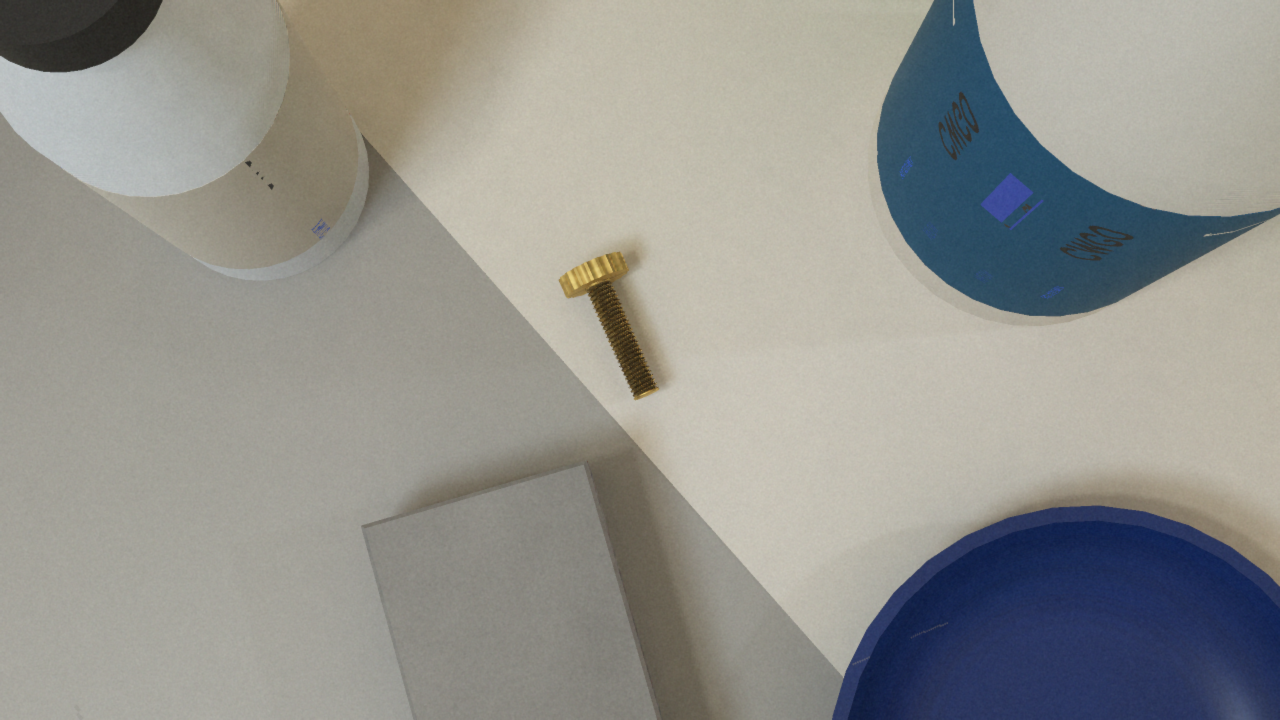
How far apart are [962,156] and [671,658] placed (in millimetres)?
129

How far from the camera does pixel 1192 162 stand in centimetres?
22.9

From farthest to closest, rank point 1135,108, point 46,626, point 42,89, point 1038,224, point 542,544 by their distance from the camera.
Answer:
point 46,626
point 542,544
point 1038,224
point 42,89
point 1135,108

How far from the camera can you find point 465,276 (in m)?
0.37

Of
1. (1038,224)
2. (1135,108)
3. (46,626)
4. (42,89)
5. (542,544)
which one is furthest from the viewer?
(46,626)

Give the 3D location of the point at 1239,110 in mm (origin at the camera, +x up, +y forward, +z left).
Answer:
(32, 220, -77)

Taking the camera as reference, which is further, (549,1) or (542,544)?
(549,1)

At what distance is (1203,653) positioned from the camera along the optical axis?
1.155 feet

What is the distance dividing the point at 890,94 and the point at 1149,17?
128 millimetres

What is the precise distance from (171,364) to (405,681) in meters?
0.09

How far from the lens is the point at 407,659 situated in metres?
0.33

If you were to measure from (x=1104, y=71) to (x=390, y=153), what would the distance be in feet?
0.61

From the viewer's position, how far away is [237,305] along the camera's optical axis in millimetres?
367

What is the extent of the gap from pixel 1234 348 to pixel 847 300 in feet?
0.27

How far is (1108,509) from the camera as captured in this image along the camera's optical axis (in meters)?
0.34

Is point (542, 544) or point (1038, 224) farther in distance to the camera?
point (542, 544)

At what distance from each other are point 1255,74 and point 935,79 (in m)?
0.08

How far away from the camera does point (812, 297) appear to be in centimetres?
36.7

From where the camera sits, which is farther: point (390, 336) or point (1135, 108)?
point (390, 336)

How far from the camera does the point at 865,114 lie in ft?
1.22

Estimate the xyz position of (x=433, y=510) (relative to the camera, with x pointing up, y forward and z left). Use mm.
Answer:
(-29, 334, 40)

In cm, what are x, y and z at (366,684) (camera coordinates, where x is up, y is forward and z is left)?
(-6.7, 35.8, 5.7)

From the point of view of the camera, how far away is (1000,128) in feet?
0.86
